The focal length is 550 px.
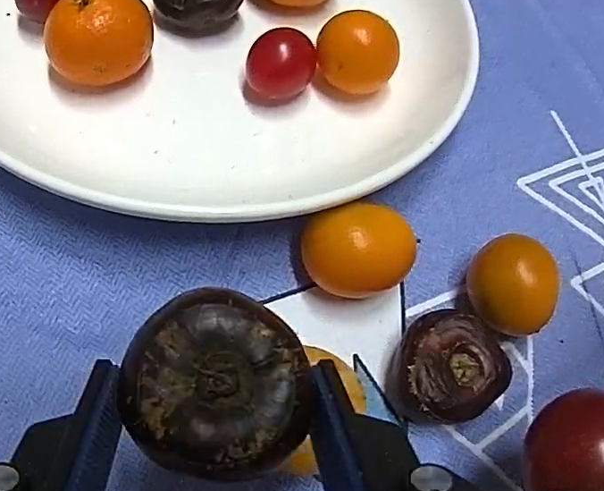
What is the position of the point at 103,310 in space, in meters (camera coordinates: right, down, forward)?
(-0.070, 0.024, 0.185)

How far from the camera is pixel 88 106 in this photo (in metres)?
0.208

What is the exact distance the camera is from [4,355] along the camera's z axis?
0.170 metres

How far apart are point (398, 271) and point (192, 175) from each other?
0.273 feet

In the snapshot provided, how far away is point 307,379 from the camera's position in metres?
0.112

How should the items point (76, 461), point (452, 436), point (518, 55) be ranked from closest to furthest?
point (76, 461), point (452, 436), point (518, 55)

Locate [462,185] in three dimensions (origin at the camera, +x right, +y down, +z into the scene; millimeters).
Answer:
(72, -26, 236)

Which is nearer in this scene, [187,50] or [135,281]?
[135,281]

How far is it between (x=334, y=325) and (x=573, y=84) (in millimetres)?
205

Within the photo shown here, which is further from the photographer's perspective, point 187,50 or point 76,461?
point 187,50

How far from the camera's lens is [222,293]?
116mm

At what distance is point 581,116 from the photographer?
27.0 cm

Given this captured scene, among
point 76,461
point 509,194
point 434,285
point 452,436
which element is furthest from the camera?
point 509,194

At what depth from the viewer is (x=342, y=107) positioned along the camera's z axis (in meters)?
0.232

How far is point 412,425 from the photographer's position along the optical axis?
0.190 m

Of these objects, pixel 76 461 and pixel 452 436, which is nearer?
pixel 76 461

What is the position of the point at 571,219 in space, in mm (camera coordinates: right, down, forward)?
(130, -12, 241)

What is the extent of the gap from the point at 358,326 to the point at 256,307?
3.64 inches

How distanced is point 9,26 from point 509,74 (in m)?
0.255

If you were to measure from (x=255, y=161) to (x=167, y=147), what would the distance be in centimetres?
3.5

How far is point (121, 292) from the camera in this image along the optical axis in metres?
0.189

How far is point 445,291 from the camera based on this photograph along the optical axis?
0.214 m

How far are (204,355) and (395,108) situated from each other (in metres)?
0.162
